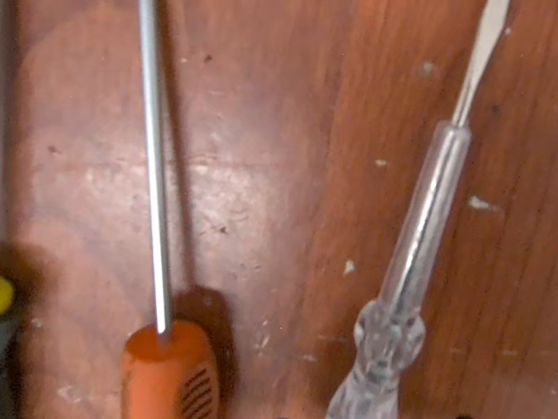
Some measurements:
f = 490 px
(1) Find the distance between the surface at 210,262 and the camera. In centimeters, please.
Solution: 10.3
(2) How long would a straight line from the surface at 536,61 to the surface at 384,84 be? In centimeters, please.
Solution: 2.7
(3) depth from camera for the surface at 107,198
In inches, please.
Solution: 4.0
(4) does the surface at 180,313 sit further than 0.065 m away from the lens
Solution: Yep
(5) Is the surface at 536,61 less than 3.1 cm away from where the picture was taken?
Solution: Nope
